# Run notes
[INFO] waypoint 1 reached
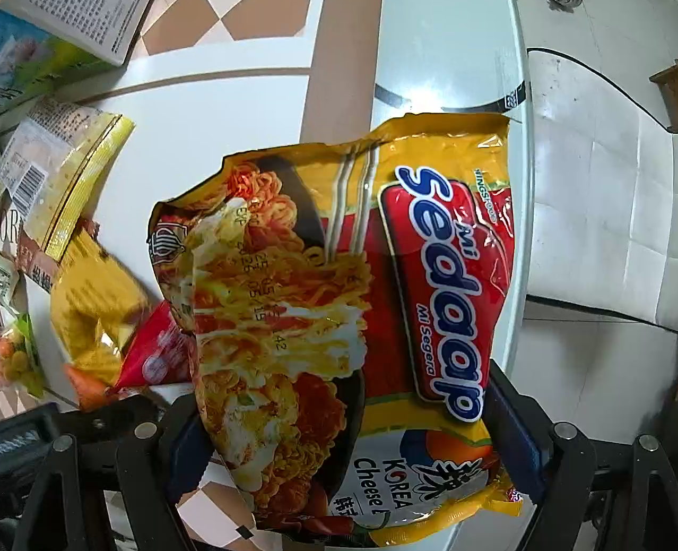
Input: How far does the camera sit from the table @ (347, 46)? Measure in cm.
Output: 13.5
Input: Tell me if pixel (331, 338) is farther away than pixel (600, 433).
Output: no
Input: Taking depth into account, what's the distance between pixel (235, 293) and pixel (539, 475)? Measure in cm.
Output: 8.8
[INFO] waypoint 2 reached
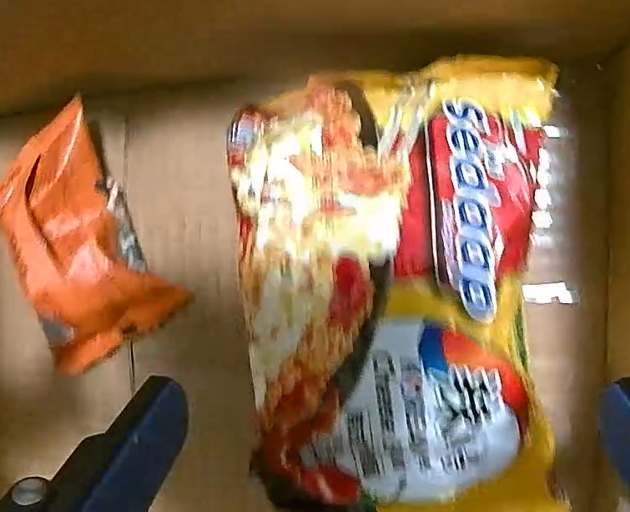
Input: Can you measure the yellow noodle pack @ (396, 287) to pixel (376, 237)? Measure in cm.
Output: 1.4
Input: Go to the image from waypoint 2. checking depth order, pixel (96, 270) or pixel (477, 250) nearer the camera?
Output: pixel (477, 250)
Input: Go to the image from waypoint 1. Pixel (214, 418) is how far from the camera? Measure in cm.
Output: 7.8
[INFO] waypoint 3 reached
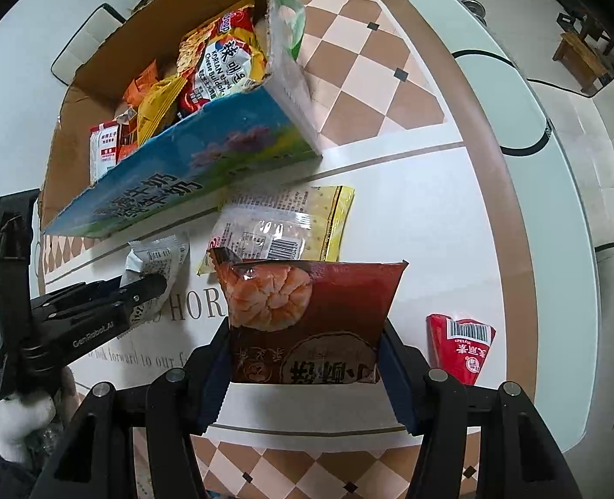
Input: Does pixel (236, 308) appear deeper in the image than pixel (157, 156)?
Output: no
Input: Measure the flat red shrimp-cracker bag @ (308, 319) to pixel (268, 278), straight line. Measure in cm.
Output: 2.0
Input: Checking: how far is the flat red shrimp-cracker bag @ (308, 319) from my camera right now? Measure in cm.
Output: 9.3
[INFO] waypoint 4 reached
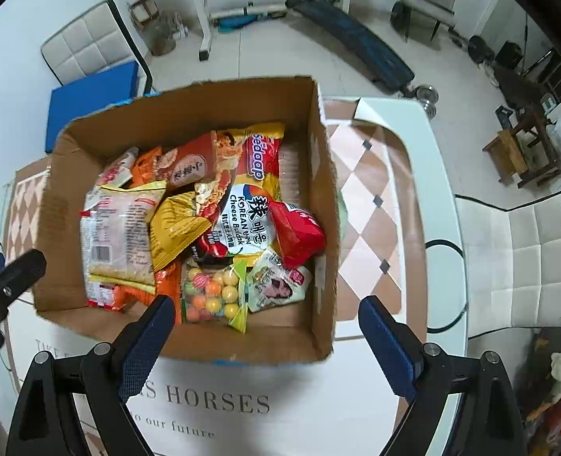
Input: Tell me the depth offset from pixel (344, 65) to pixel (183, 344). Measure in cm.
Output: -95.5
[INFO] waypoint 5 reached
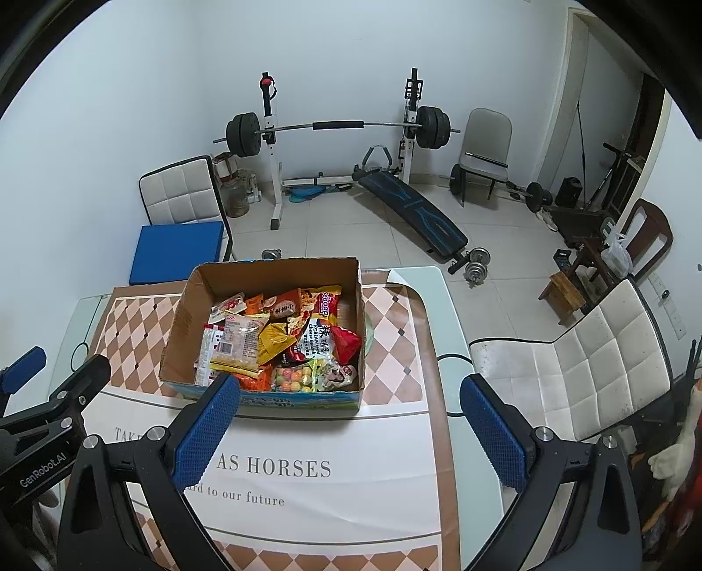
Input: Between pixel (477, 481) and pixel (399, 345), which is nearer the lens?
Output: pixel (477, 481)
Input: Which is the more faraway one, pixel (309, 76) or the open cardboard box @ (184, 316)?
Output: pixel (309, 76)
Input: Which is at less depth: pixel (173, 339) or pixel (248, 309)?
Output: pixel (173, 339)
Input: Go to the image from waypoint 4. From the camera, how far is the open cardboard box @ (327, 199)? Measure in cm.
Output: 18.0
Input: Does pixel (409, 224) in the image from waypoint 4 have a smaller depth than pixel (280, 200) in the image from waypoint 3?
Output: no
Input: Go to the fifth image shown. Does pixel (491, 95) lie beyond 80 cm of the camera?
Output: yes
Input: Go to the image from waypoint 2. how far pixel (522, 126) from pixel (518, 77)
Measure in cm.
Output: 1.5
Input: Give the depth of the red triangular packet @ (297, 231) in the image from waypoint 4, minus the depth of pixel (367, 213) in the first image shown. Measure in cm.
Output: 11.8
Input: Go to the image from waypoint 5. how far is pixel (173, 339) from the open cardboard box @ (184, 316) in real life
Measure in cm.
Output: 5.1
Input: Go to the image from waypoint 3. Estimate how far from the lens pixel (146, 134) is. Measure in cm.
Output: 19.9
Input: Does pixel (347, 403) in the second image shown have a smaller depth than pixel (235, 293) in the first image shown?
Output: no
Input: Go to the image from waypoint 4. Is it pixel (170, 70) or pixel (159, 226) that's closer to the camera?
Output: pixel (159, 226)
